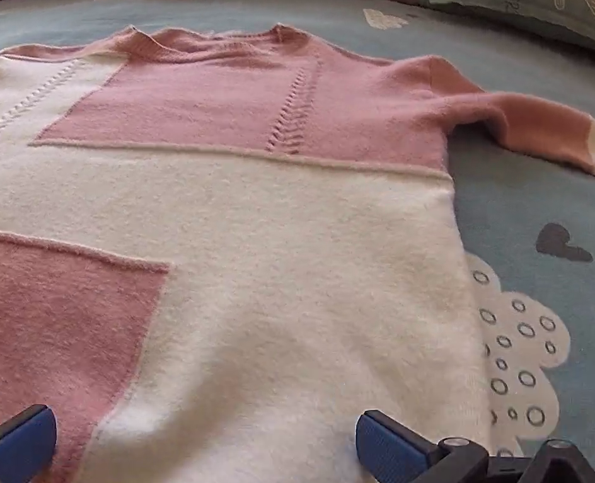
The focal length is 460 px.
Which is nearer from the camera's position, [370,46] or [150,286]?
[150,286]

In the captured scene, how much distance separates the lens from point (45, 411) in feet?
0.366

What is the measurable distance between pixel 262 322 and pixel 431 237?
0.340ft

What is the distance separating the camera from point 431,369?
0.178m

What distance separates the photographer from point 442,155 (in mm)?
298

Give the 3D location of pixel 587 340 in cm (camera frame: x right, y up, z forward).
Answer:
(15.2, -4.4, 20.5)

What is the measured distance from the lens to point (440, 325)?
0.194 meters

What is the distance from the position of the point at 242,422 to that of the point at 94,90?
0.333m

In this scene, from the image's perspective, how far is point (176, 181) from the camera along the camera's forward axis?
0.858 ft

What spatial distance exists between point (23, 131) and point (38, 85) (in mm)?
117

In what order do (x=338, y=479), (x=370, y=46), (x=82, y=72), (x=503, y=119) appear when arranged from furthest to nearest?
(x=370, y=46) → (x=82, y=72) → (x=503, y=119) → (x=338, y=479)

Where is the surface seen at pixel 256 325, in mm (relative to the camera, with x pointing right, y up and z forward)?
(-16, -33, 186)

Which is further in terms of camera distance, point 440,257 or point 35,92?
point 35,92

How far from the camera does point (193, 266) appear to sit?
0.689 feet

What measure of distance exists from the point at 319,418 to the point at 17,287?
14.7 cm

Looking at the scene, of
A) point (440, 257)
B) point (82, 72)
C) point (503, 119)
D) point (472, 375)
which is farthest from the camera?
point (82, 72)

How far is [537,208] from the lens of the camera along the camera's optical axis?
0.289 meters

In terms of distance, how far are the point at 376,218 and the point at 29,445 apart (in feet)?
0.651

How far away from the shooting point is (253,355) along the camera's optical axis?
0.576 feet

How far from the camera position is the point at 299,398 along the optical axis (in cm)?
16.4

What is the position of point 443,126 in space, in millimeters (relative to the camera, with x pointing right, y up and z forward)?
(109, 85, 328)

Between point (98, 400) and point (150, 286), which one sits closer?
point (98, 400)

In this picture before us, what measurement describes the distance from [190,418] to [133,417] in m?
0.020
